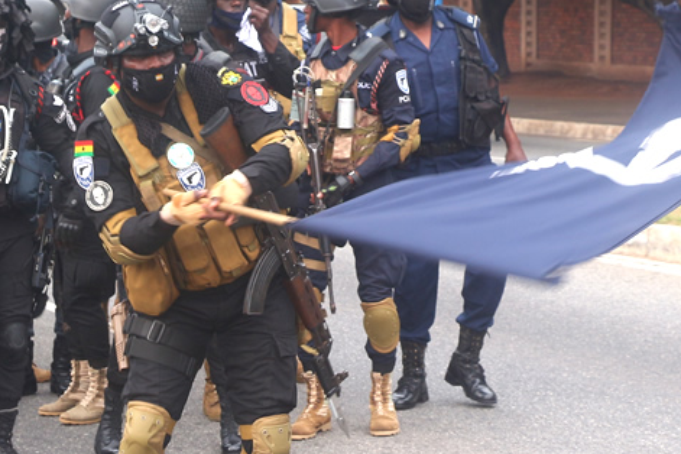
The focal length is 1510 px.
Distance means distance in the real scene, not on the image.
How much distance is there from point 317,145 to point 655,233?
482 cm

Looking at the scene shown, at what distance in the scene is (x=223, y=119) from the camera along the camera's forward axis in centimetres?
469

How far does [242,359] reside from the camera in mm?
4721

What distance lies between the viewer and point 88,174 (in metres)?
4.68

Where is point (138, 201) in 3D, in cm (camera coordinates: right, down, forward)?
(-63, -8, 468)

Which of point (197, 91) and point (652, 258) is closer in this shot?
point (197, 91)

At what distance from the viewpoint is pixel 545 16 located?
34.5 meters

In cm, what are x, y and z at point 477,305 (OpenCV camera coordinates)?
(64, 37, 718)

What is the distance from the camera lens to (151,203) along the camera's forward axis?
182 inches

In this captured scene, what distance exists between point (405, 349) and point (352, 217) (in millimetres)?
2966

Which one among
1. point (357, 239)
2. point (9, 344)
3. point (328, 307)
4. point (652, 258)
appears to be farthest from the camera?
point (652, 258)

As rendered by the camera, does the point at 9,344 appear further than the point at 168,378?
Yes

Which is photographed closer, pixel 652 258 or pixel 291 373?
pixel 291 373

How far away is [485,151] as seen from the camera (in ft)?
23.4

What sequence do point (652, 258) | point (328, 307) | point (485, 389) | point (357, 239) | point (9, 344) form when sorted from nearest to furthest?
point (357, 239) → point (9, 344) → point (485, 389) → point (328, 307) → point (652, 258)

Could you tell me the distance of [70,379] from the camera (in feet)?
25.7

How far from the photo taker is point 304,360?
5.74m

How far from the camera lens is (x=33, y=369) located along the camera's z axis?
7.96m

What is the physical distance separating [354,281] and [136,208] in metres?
6.17

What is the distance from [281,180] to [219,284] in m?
0.38

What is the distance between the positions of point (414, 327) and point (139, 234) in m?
3.00

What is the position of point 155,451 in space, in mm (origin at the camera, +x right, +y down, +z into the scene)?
(-570, 694, 4624)

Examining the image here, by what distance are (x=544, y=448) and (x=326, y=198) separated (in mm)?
1560
